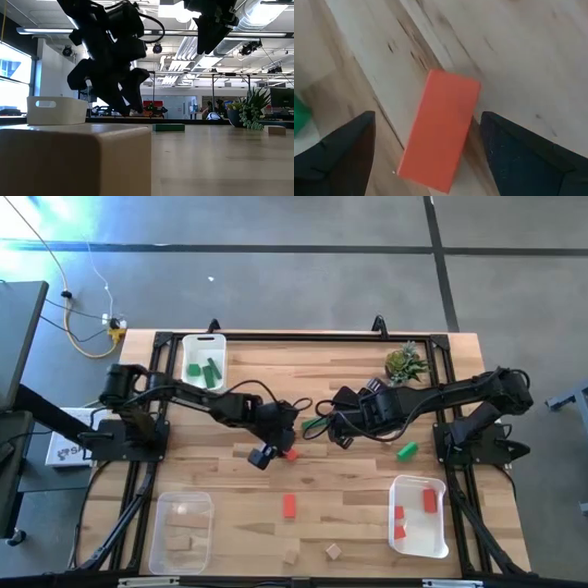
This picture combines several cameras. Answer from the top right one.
the red block near (439, 130) distance from fingertips (mm) ... 25
